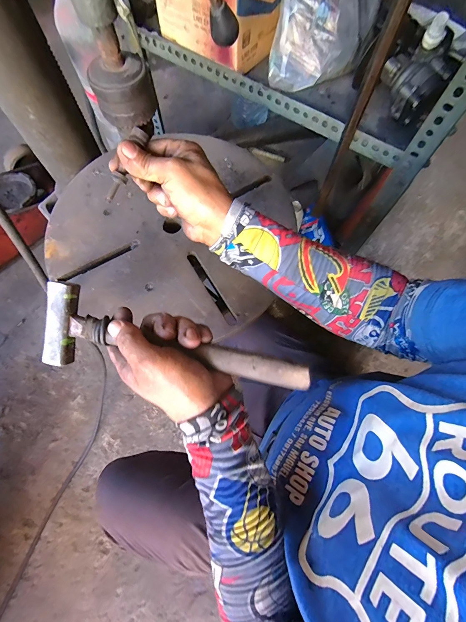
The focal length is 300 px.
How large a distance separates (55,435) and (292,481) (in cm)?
76.0

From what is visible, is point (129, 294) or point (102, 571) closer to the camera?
point (129, 294)

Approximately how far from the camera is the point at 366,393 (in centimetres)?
28.9

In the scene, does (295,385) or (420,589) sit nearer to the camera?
(420,589)

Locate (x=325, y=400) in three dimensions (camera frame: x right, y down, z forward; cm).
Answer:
(11.2, 10.8, 35.7)

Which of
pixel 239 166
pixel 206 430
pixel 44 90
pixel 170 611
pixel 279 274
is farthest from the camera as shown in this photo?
pixel 170 611

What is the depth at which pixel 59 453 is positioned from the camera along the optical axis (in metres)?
0.80

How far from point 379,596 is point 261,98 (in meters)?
0.67

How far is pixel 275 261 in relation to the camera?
29.7 cm

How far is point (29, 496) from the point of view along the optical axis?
0.77 meters

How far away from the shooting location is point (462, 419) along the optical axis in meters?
0.19

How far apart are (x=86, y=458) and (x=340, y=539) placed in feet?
2.54

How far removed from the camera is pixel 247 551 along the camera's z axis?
24.1 centimetres

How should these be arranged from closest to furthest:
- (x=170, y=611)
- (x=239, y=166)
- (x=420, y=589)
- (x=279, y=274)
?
(x=420, y=589) → (x=279, y=274) → (x=239, y=166) → (x=170, y=611)

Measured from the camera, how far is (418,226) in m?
1.02

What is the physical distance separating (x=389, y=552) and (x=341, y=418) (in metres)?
0.15

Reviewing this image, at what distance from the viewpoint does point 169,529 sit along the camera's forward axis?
1.472 ft

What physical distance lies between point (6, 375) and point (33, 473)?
0.930 ft

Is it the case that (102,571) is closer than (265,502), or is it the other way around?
(265,502)

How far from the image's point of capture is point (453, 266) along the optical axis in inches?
40.13

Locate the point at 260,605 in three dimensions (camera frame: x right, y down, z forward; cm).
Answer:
(2.2, 23.2, 23.3)

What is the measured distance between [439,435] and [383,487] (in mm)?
61

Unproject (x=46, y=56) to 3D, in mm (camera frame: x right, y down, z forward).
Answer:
(-255, -346, 402)
